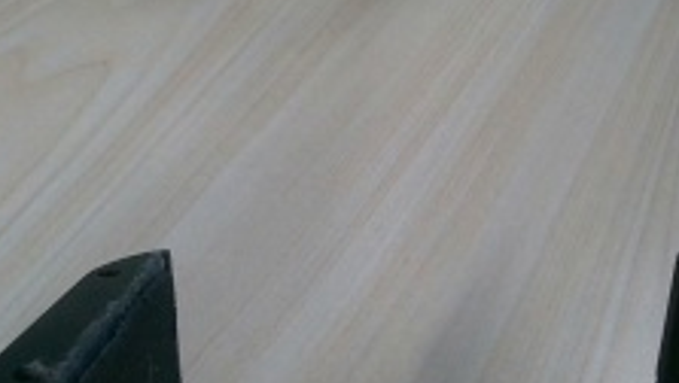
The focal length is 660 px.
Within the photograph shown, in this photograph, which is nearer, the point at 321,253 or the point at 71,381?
the point at 71,381

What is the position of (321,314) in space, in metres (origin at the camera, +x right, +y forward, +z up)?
(-0.004, 0.157, -0.030)

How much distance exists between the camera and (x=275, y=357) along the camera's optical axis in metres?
0.150

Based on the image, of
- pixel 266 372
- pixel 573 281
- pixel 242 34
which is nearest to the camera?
pixel 266 372

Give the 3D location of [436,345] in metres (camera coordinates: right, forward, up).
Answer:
(0.023, 0.155, -0.037)

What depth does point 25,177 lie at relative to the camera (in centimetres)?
16.9

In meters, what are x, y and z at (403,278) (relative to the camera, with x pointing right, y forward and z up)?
(0.016, 0.164, -0.022)

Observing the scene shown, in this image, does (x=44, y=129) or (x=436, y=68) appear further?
(x=436, y=68)

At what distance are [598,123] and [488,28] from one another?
4.7 centimetres

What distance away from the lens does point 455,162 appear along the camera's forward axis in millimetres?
186

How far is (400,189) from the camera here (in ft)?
0.587

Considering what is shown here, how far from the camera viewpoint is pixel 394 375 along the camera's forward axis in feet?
0.491

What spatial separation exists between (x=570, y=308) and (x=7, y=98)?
158 mm

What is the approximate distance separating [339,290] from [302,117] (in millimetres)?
54

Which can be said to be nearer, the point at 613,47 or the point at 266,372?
the point at 266,372

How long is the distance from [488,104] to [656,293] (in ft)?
0.236

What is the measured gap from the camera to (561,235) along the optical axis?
0.176 metres

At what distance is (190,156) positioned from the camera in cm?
17.8

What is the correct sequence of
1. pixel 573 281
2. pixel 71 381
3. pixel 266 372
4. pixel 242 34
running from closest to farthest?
pixel 71 381
pixel 266 372
pixel 573 281
pixel 242 34

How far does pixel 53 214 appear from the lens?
16.4 centimetres

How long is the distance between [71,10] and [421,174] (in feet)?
0.375

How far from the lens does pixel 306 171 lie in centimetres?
17.9
